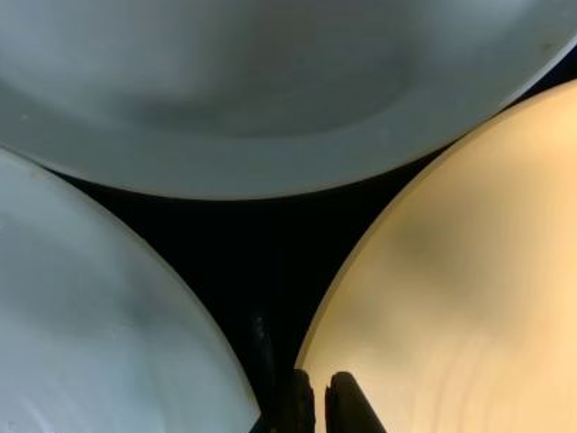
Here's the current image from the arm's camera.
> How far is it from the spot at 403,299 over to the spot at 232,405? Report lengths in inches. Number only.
1.8
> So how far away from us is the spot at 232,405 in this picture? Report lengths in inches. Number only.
4.1
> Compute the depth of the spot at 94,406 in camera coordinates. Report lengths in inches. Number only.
4.3
